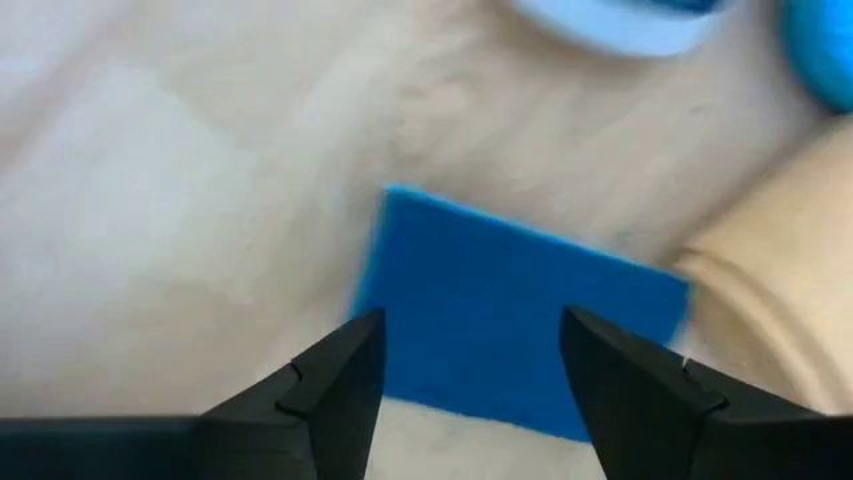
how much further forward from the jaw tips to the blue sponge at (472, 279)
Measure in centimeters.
Roughly 3.7 centimeters.
